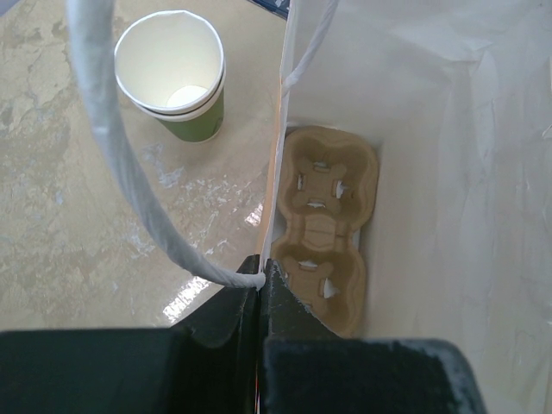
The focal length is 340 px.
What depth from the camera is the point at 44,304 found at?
358 millimetres

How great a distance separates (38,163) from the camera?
37.7cm

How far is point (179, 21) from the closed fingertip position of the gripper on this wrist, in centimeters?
23.5

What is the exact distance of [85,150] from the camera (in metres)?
0.382

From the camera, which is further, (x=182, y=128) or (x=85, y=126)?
(x=85, y=126)

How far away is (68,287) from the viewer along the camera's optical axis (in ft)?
1.187

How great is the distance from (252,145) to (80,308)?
0.260 metres

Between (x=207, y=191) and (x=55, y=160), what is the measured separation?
176mm

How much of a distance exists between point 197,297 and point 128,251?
0.092 m

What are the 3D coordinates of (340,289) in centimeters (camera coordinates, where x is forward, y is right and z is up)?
(29.5, 5.2, -7.0)

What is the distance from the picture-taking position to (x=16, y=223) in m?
0.367

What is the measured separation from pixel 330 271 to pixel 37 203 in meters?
0.330

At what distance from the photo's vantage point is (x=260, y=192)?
387mm

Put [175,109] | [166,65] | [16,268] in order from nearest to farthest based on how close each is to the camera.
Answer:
[175,109] → [166,65] → [16,268]

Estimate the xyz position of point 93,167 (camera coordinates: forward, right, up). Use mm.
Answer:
(380, -214, 48)

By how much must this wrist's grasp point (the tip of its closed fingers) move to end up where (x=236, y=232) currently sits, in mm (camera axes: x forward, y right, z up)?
(232, -42, -1)

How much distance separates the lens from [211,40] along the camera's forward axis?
27.8 cm

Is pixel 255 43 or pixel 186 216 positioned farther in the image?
pixel 255 43

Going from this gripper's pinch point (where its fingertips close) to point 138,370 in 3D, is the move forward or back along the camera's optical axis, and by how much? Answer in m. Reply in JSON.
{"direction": "back", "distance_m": 0.117}

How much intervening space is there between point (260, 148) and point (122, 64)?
0.169 meters

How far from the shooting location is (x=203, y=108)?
0.285 meters

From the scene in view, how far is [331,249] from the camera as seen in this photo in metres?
0.288

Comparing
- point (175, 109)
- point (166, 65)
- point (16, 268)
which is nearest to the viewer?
point (175, 109)

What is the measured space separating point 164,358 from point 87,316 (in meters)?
0.395

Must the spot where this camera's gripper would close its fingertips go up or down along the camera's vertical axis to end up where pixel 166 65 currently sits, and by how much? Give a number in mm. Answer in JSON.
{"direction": "up", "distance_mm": 158}

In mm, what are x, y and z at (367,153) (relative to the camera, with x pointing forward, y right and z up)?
(302, 77, 50)
